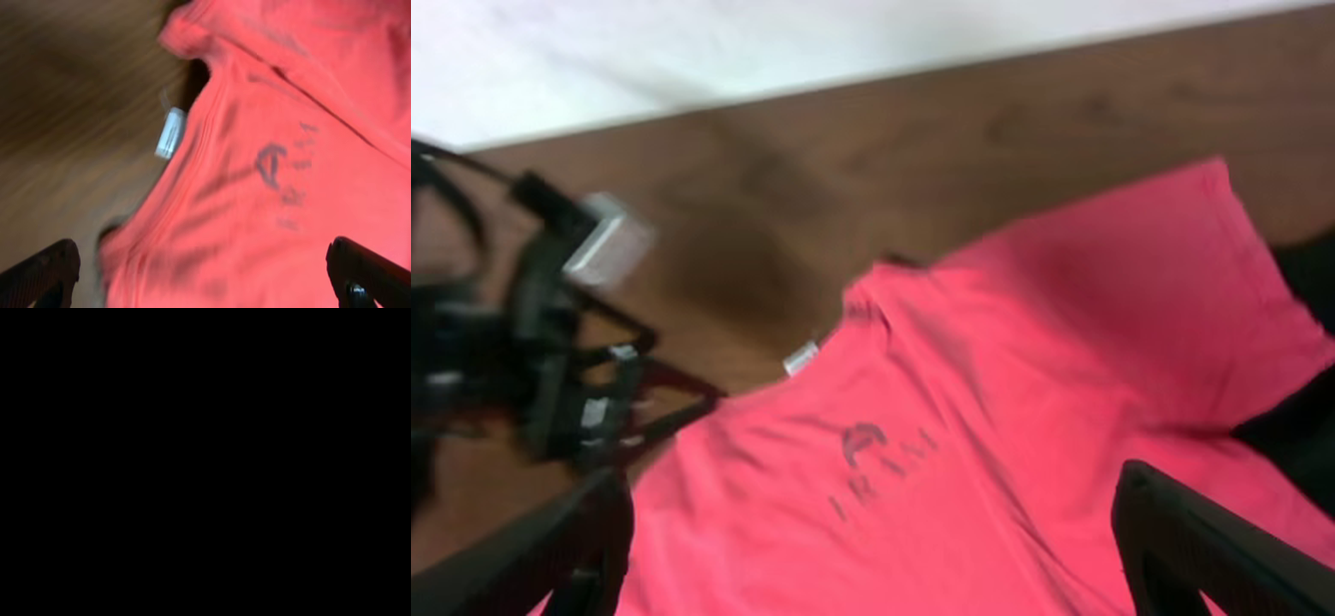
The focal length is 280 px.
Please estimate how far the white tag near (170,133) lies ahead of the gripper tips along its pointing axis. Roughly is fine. ~5 in
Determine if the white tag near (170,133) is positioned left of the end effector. Yes
